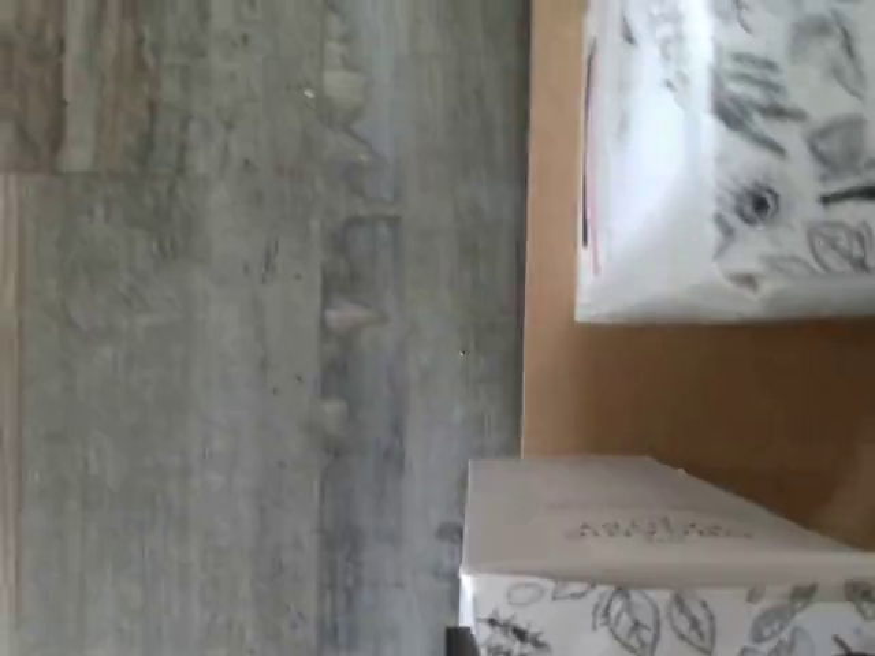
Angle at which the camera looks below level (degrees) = 88
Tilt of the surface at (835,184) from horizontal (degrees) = 9
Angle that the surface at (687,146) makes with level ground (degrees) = 89
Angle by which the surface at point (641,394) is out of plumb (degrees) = 89
